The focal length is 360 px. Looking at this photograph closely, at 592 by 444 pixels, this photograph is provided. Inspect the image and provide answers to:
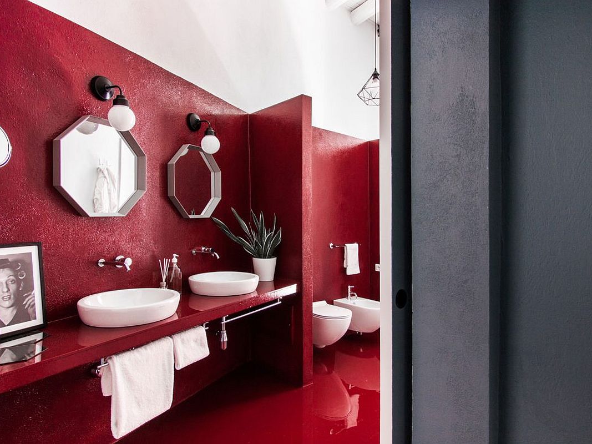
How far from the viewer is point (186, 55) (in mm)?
2639

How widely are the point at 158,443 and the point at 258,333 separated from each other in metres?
1.23

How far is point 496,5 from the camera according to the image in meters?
0.70

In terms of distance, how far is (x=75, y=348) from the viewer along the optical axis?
4.74 ft

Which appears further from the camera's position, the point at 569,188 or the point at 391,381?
the point at 391,381

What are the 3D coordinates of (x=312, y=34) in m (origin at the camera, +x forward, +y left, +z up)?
(3.95, -0.18, 2.04)

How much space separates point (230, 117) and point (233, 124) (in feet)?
0.20

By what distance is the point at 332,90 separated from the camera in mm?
4275

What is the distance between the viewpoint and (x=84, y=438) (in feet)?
6.52

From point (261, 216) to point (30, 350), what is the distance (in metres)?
1.77

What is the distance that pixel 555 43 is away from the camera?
637 mm

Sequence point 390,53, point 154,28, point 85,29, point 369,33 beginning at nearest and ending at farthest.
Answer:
point 390,53, point 85,29, point 154,28, point 369,33

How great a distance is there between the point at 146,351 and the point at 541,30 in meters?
1.84

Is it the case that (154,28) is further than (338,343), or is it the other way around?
(338,343)

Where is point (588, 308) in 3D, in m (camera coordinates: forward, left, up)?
(0.60, -0.49, -0.14)

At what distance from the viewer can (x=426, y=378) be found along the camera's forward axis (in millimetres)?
819

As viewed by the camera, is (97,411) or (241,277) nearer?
(97,411)

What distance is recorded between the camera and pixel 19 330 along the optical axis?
1588 mm

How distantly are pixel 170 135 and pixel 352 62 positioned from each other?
297 cm

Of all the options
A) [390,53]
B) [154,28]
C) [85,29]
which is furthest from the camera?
[154,28]

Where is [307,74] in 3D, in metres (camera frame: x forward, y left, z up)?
(3.90, -0.13, 1.58)

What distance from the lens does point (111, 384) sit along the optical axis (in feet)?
5.27

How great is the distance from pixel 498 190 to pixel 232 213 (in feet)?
8.29
